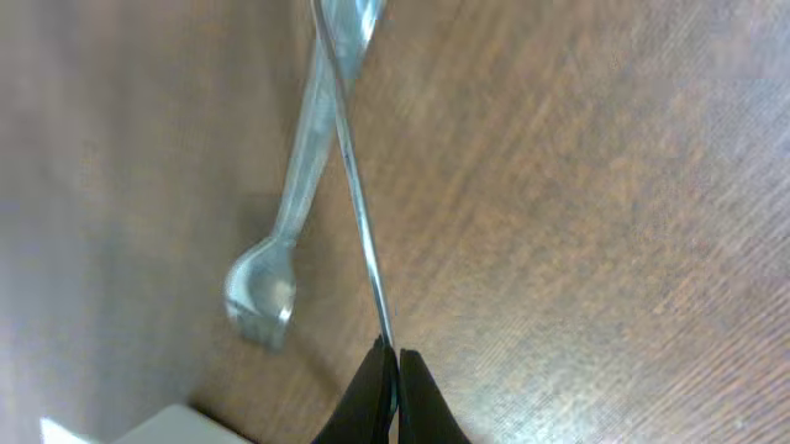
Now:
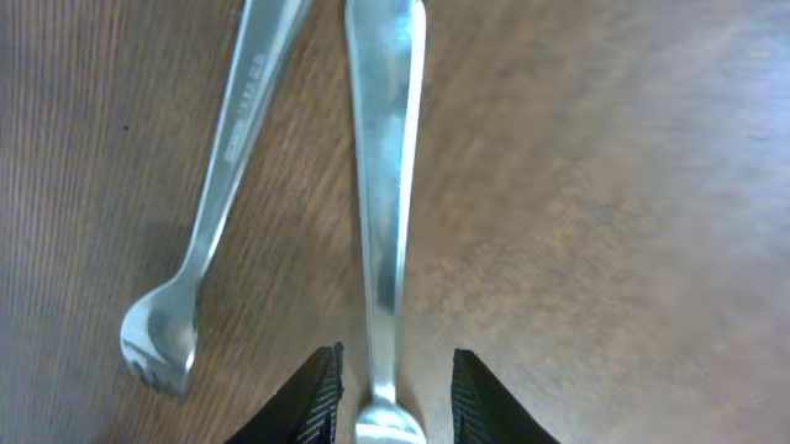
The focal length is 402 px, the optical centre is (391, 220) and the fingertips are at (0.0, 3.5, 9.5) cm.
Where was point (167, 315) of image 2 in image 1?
[264, 272]
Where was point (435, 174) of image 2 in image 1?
[504, 137]
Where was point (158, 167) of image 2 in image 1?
[254, 140]
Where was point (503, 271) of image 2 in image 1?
[569, 225]
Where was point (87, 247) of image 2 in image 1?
[193, 216]
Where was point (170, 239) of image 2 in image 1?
[265, 205]
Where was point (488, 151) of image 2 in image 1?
[554, 112]
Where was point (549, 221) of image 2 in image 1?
[615, 175]
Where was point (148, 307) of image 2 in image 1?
[247, 266]
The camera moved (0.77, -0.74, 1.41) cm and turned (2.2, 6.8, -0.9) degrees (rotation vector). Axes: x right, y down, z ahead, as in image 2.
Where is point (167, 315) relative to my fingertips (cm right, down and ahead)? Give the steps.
Match in image 1: (264, 272)
Lens distortion: small
Corrected for the turn = (264, 272) rotated by (-2.2, -6.8, 0.9) degrees = (207, 288)
Disparity in x = 207 − 167 = 40 px
Pixels from centre = 207 − 391 = -184 px
Depth = (focal length × move right − pixels from centre × move ahead) ÷ disparity = (402 × 0.77 − (-184) × 1.41) ÷ 40 = (309.54 − (-259.44)) ÷ 40 = 568.98 ÷ 40 = 14.2 cm
Right of the camera = (x − centre x) × depth ÷ focal length = (167 − 391) × 14.2 ÷ 402 = -7.9 cm
Down from the camera = (y − centre y) × depth ÷ focal length = (315 − 220) × 14.2 ÷ 402 = 3.4 cm
Offset = (right, down, depth) − fingertips = (-7.9, 3.4, 14.2) − (0.0, 3.5, 9.5) = (-7.9, -0.1, 4.7) cm
If I closed now, would that point be between the fingertips? no
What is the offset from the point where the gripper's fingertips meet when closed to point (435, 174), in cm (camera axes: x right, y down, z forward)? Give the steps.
Match in image 1: (504, 137)
Lens distortion: small
Corrected for the turn = (504, 137) rotated by (-2.2, -6.8, 0.9) degrees = (454, 156)
Disparity in x = 454 − 435 = 19 px
Pixels from centre = 454 − 391 = 63 px
Depth = (focal length × move right − pixels from centre × move ahead) ÷ disparity = (402 × 0.77 − 63 × 1.41) ÷ 19 = (309.54 − 88.83) ÷ 19 = 220.71 ÷ 19 = 11.6 cm
Right of the camera = (x − centre x) × depth ÷ focal length = (435 − 391) × 11.6 ÷ 402 = 1.3 cm
Down from the camera = (y − centre y) × depth ÷ focal length = (174 − 220) × 11.6 ÷ 402 = -1.3 cm
Offset = (right, down, depth) − fingertips = (1.3, -1.3, 11.6) − (0.0, 3.5, 9.5) = (1.3, -4.8, 2.1) cm
If I closed now, would that point be between the fingertips? no
